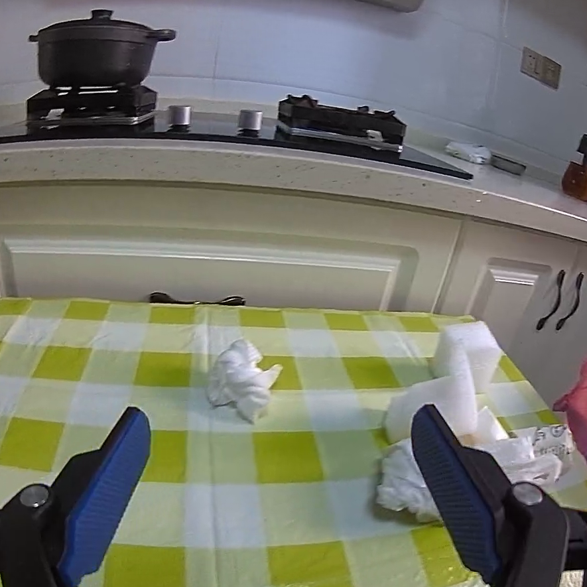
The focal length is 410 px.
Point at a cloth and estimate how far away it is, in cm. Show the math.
Pixel: (237, 381)
Endpoints: (213, 364), (269, 391)
Size in pixels = √((269 − 213)² + (391 − 364)²) = 62 px
True size ≈ 5.6 cm
Depth = focal length × true size / size in pixels = 410 × 5.6 / 62 = 37.0 cm
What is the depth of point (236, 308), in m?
0.536
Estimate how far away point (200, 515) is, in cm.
27.1
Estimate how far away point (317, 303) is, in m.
0.584
